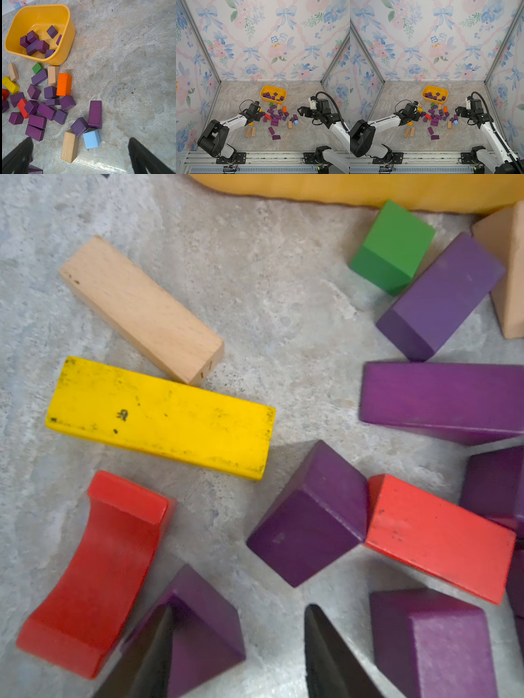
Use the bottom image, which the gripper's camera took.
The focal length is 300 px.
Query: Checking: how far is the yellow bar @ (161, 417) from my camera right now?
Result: 0.123 m
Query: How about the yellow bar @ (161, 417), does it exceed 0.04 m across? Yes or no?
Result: no
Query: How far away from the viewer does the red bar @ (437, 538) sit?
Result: 0.124 m
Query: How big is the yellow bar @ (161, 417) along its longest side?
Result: 0.089 m
